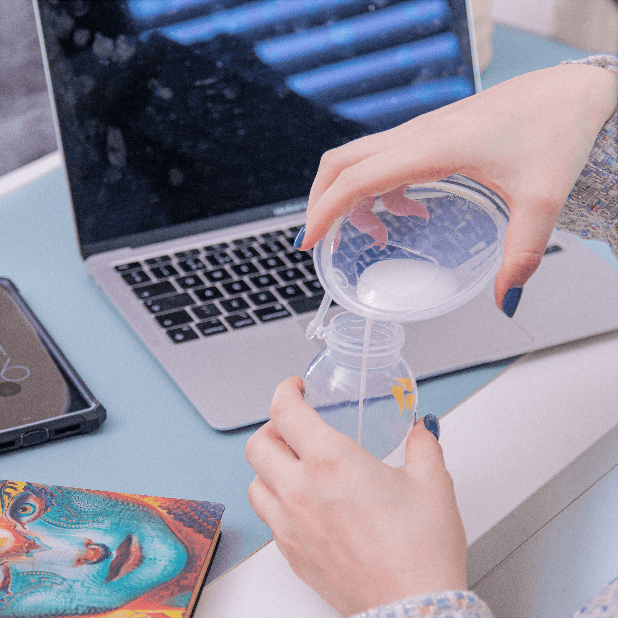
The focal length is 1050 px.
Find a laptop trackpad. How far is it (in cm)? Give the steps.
Location: (462, 338)
Edge pixels: (401, 352), (520, 327)
Span in pixels = √((520 - 401)² + (352 - 327)²) = 122 px
Actual span ≈ 7.5 cm
Depth = focal length × actual span / span in pixels = 1050 × 7.5 / 122 = 64.5 cm
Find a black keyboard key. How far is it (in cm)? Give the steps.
Location: (169, 303)
Edge pixels: (146, 307), (193, 299)
Span in pixels = √((193 - 146)² + (307 - 299)²) = 48 px
Actual span ≈ 3.0 cm
Depth = focal length × actual span / span in pixels = 1050 × 3.0 / 48 = 65.6 cm
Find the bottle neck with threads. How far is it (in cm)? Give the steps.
Location: (364, 341)
Edge pixels: (325, 335), (402, 346)
Span in pixels = √((402 - 325)² + (346 - 335)²) = 78 px
Actual span ≈ 3.9 cm
Depth = focal length × actual span / span in pixels = 1050 × 3.9 / 78 = 52.5 cm
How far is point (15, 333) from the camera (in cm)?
62.3
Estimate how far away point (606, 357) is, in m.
0.641
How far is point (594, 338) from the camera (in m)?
0.655
